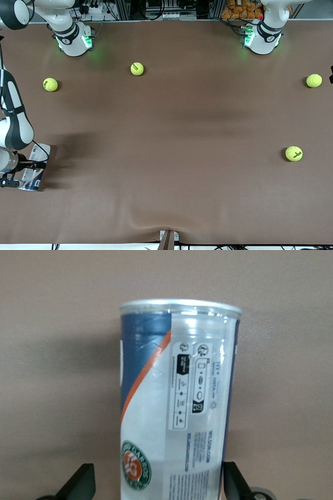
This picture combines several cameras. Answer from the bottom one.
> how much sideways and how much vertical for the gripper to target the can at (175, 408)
11 mm to the right; 53 mm up
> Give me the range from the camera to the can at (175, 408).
approximately 116 mm
